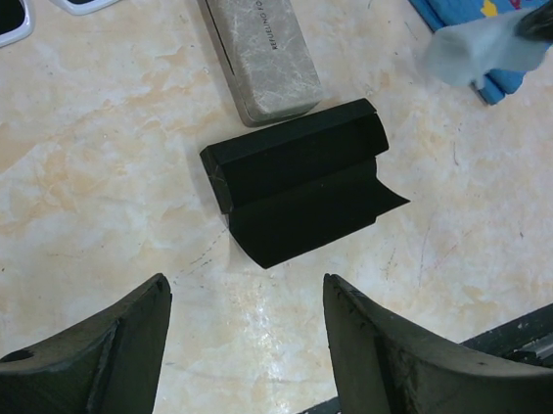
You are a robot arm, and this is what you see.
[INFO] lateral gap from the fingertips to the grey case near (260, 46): 0.009 m to the right
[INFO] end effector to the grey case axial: 0.225 m
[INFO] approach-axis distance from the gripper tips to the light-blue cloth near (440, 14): 0.367 m
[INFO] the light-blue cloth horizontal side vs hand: right
